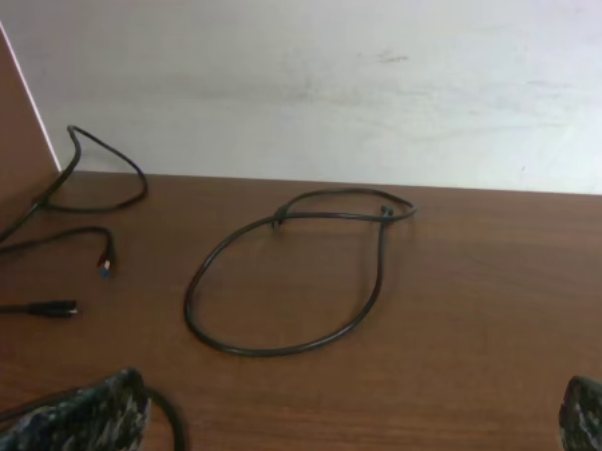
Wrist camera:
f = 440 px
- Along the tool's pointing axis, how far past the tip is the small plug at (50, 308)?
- 0.242 metres
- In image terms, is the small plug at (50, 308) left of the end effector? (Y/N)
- Y
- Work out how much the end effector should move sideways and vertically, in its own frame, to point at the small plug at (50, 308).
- left: 0.274 metres, down: 0.146 metres
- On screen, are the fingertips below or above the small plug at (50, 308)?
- below
